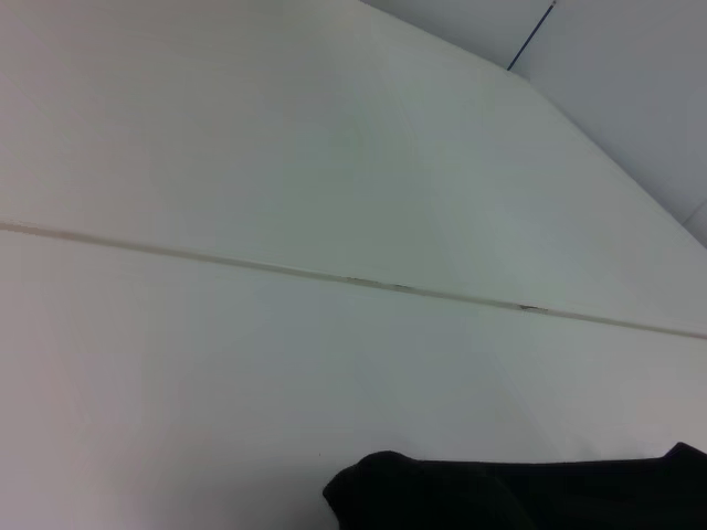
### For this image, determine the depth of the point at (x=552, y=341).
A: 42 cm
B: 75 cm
A

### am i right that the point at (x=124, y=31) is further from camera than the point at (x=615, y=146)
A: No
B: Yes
A

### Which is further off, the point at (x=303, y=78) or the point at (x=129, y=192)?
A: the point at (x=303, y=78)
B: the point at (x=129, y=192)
A

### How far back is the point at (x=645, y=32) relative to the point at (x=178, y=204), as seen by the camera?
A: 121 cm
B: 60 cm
B

